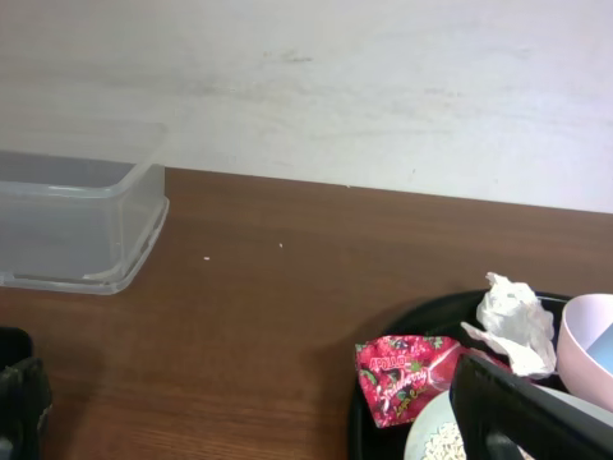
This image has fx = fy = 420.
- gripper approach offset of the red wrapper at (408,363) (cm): 15.7
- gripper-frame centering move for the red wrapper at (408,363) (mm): 112 to the right, 145 down
